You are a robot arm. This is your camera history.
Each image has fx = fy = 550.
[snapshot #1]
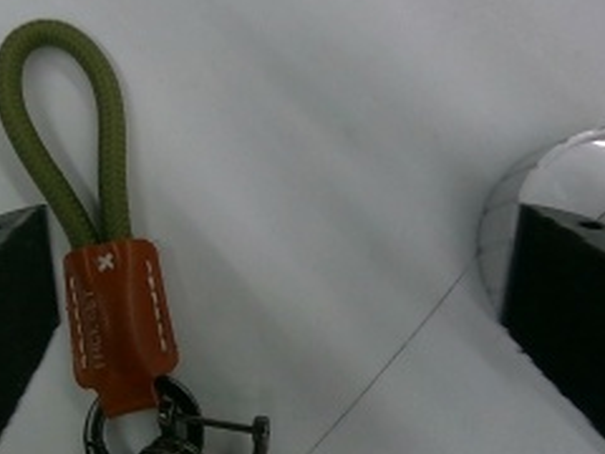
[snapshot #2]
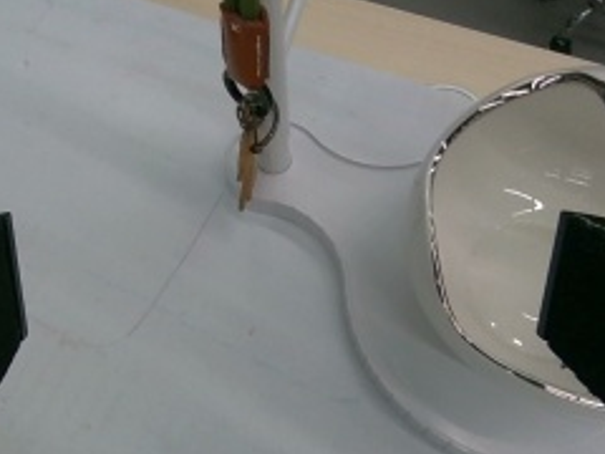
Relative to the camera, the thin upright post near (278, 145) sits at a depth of 12 inches.
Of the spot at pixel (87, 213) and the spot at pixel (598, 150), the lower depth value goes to the spot at pixel (598, 150).
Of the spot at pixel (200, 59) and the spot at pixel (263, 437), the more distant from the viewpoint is the spot at pixel (200, 59).
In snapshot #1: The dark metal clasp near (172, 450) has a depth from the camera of 5 inches.
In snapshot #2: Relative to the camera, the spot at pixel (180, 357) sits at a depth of 11 inches.
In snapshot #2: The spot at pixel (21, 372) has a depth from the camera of 11 inches.
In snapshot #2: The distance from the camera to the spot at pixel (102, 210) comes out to 13 inches.
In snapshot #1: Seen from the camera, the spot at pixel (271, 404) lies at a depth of 5 inches.
